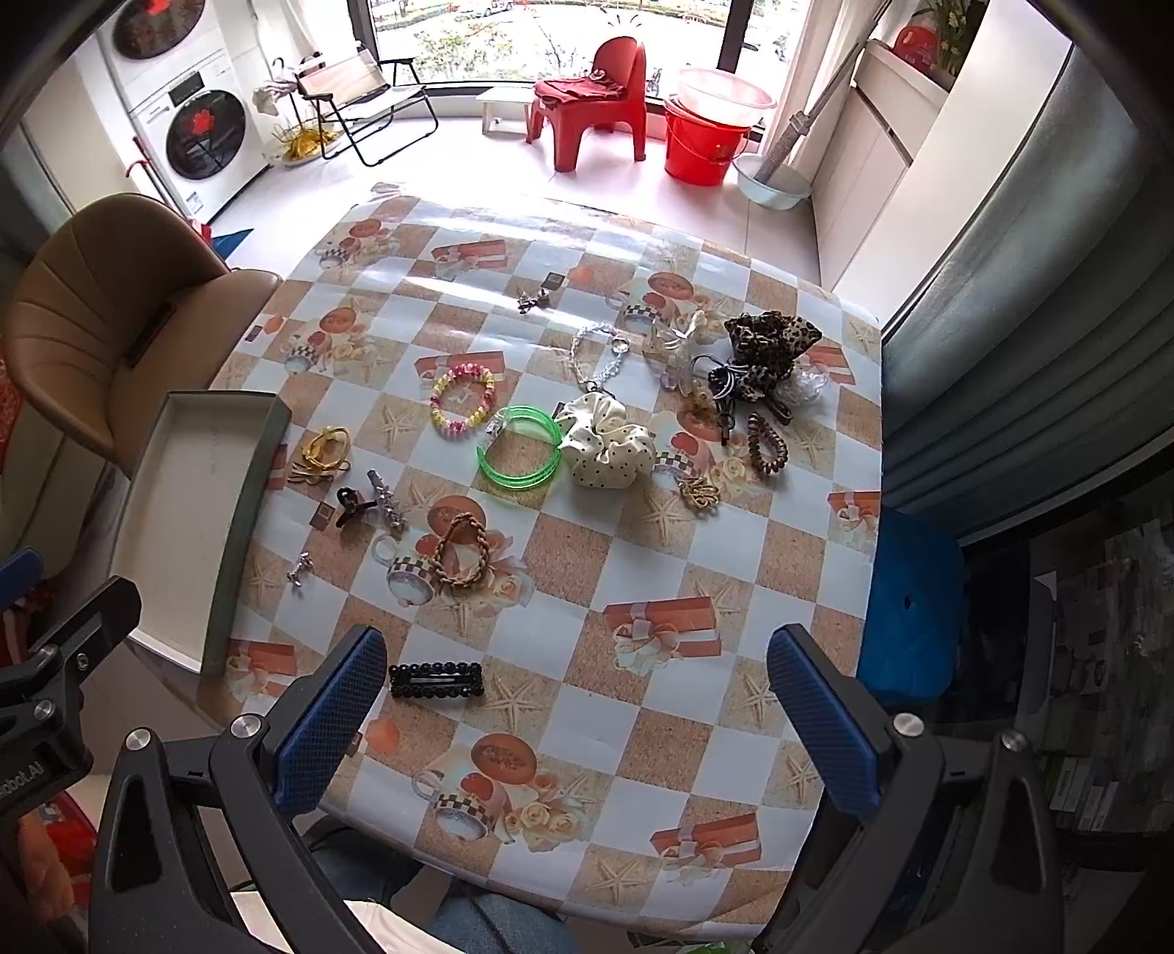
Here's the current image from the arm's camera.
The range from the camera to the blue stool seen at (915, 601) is 20 in.
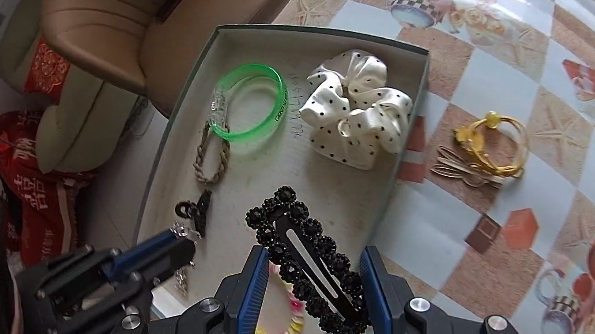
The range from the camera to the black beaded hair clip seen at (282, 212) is 5 in.
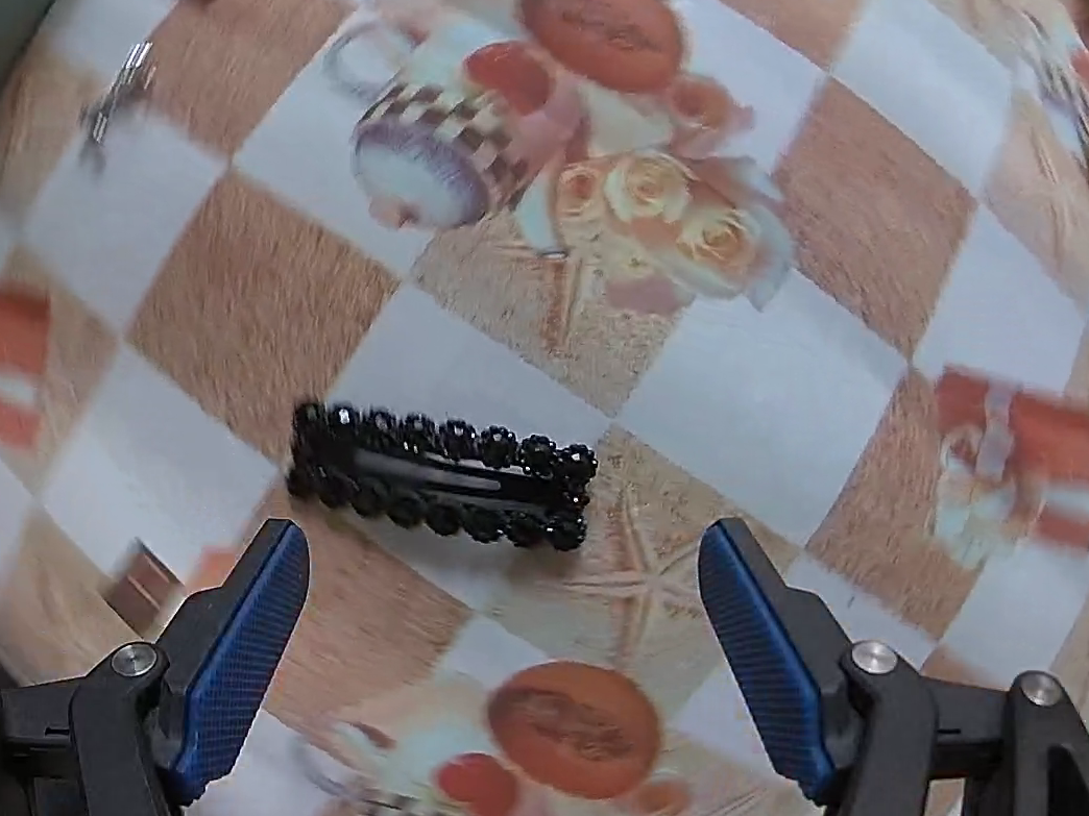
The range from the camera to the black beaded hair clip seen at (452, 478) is 6 in.
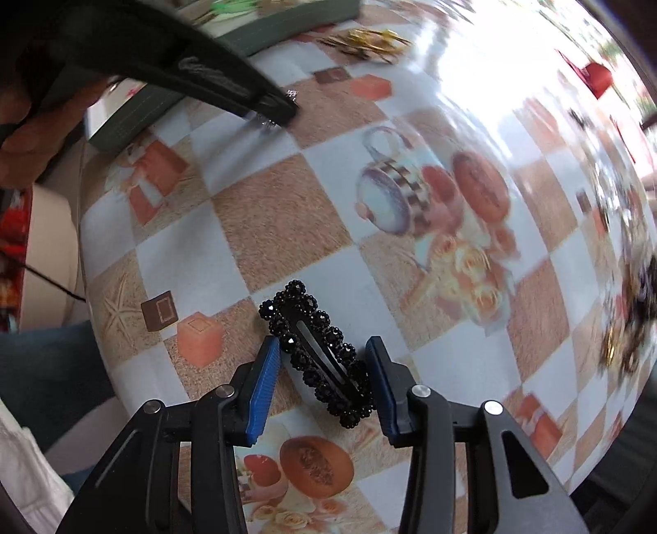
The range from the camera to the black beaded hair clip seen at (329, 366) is 4 in.
